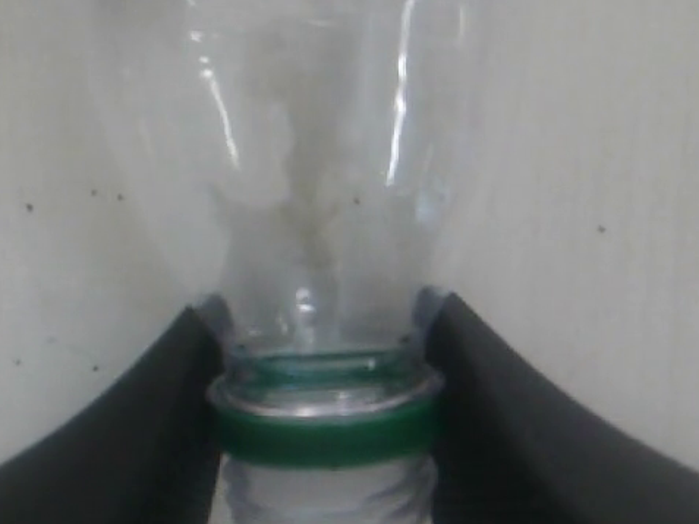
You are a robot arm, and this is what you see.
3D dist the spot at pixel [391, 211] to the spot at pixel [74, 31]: 6.9 cm.
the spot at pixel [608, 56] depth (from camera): 13.2 cm.
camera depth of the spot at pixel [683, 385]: 13.3 cm.
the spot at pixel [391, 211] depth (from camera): 13.4 cm.
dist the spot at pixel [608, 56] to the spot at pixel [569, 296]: 4.4 cm.
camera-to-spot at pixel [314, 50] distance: 13.0 cm.
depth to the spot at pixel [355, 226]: 13.2 cm.
